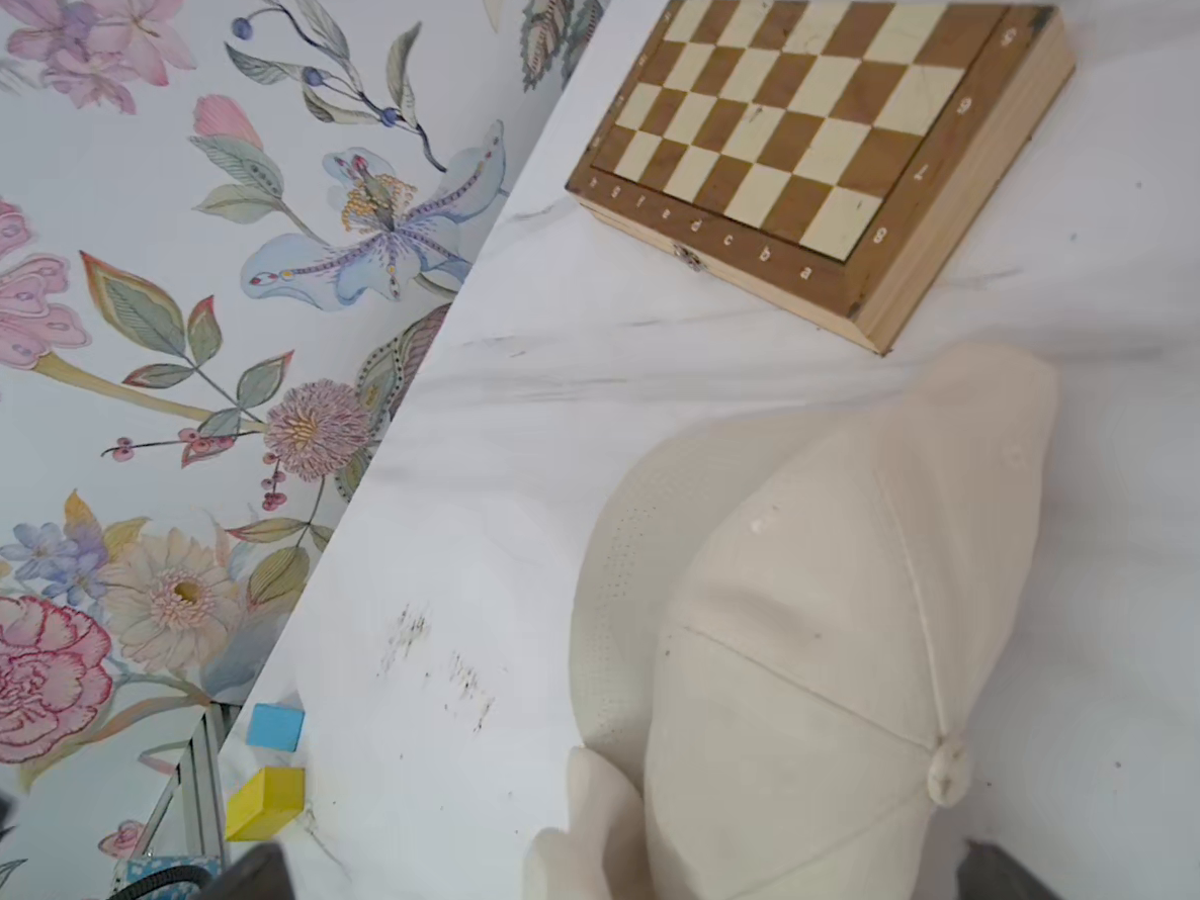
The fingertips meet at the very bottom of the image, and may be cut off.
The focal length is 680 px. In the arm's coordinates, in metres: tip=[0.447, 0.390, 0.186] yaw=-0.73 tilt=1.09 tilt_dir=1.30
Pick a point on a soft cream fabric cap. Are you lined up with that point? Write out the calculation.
Soft cream fabric cap: at (849, 592)
Going straight down, the gripper lands at: (857, 878)
Gap right in the picture ≈ 0.008 m
Gap up in the picture ≈ 0.059 m
Picture right, in the arm's axes = (cos(yaw), sin(yaw)) = (cos(-0.73), sin(-0.73)) = (0.745, -0.667)
Picture up, in the arm's axes = (-sin(yaw), cos(yaw)) = (0.667, 0.745)
Move = gap right · picture right + gap up · picture up = 0.008 · (0.745, -0.667) + 0.059 · (0.667, 0.745) = (0.045, 0.039) m
New position = tip + move = (0.447, 0.390) + (0.045, 0.039) = (0.492, 0.429) m
Distance to move = √(0.045² + 0.039²) = 0.060 m
Lined up (within 0.02 m)? 0.060 ≥ 0.02, so no
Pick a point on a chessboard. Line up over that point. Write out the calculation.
Chessboard: at (808, 141)
Going straight down, the gripper lands at: (857, 878)
Gap right in the picture ≈ 0.000 m
Gap up in the picture ≈ 0.259 m
Picture right, in the arm's axes = (cos(yaw), sin(yaw)) = (cos(-0.73), sin(-0.73)) = (0.745, -0.667)
Picture up, in the arm's axes = (-sin(yaw), cos(yaw)) = (0.667, 0.745)
Move = gap right · picture right + gap up · picture up = 0.000 · (0.745, -0.667) + 0.259 · (0.667, 0.745) = (0.173, 0.193) m
New position = tip + move = (0.447, 0.390) + (0.173, 0.193) = (0.620, 0.583) m
Distance to move = √(0.173² + 0.193²) = 0.259 m
Lined up to begin with (within 0.02 m)? 0.259 ≥ 0.02, so no
